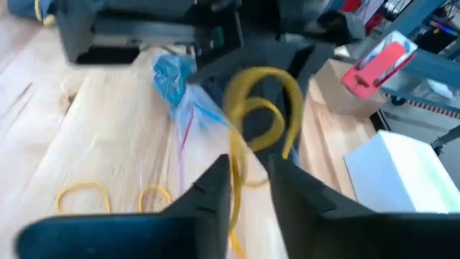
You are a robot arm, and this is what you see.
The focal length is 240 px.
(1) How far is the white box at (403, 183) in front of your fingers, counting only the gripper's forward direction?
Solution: 6.1 inches
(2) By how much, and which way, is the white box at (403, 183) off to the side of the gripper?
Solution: right: 8.2 inches
